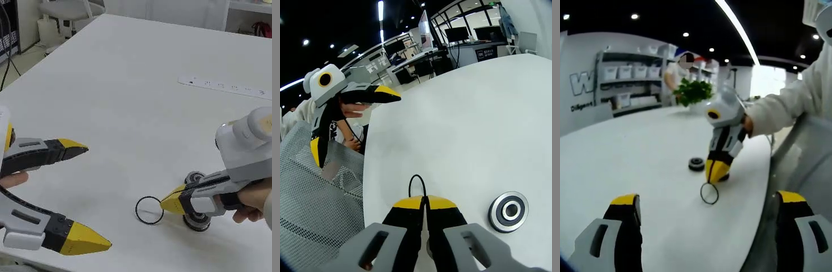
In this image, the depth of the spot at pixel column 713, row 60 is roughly 403cm.
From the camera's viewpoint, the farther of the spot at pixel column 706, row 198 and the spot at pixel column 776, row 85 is the spot at pixel column 776, row 85.
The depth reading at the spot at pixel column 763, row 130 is 26cm.
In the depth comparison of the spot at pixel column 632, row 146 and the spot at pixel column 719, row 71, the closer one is the spot at pixel column 632, row 146.
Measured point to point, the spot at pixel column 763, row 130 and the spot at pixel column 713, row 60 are 481cm apart.
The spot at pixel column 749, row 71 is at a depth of 447cm.
